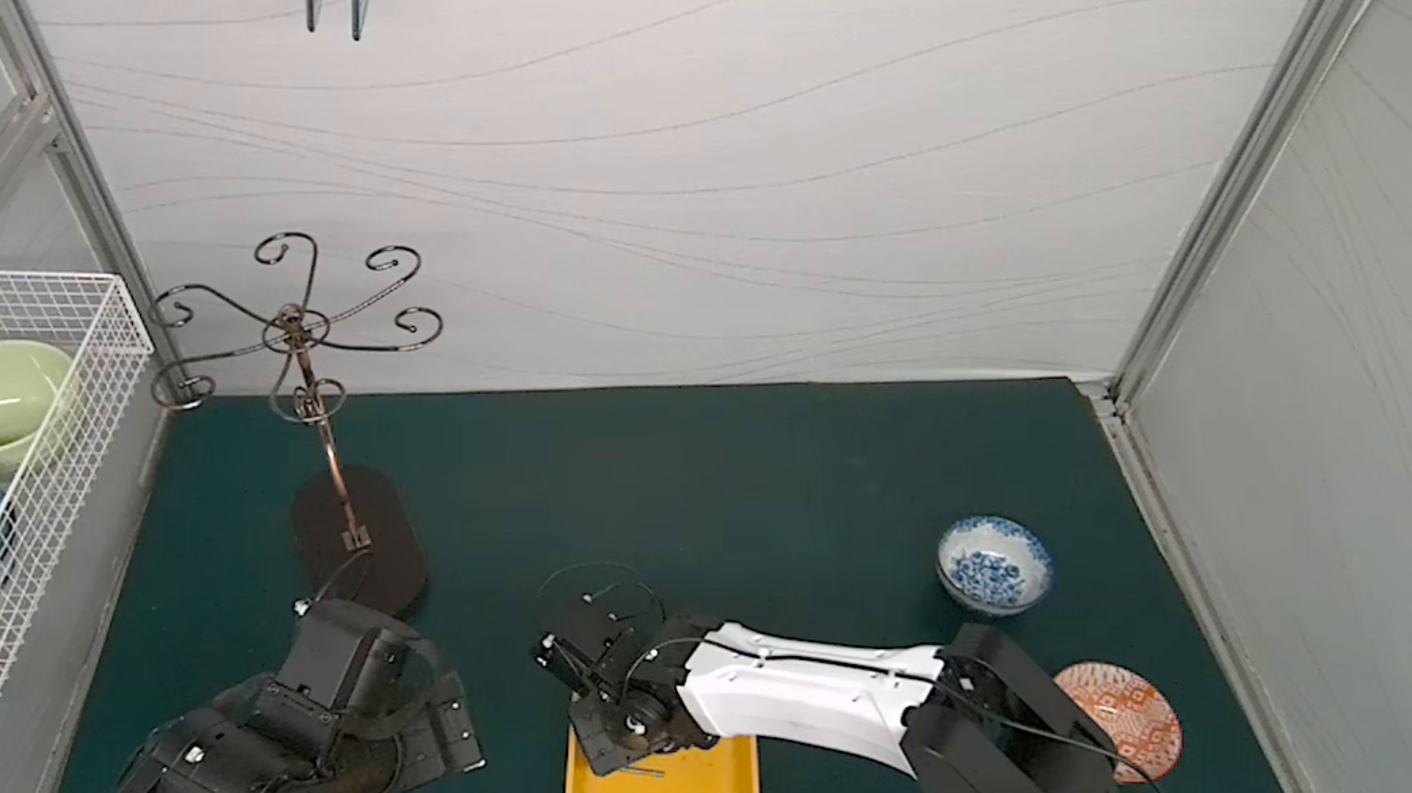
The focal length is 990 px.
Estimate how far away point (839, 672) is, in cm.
59.4
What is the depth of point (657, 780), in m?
0.905
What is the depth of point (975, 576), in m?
1.059
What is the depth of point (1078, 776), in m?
0.541
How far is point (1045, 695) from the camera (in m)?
0.550
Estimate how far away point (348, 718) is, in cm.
56.2
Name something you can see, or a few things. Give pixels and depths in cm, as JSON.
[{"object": "bronze hook stand", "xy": [360, 542], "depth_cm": 107.2}, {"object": "blue white patterned bowl", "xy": [996, 566], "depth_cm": 105.8}]
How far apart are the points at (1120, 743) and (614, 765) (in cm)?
48.2
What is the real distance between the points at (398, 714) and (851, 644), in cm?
30.1
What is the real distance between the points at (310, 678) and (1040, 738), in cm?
40.8
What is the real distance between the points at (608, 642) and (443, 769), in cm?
15.6
